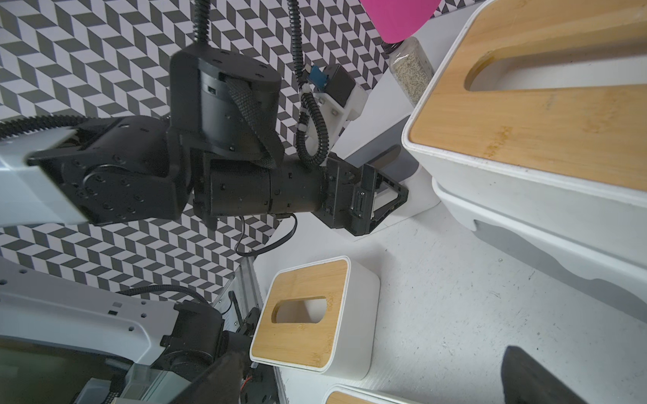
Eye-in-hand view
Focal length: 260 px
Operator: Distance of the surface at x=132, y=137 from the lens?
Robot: 21 cm
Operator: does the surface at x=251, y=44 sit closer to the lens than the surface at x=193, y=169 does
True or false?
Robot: False
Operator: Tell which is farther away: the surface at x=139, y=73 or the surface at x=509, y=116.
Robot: The surface at x=139, y=73
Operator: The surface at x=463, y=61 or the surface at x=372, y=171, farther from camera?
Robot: The surface at x=372, y=171
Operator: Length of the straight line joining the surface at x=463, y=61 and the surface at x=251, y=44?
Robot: 50 cm
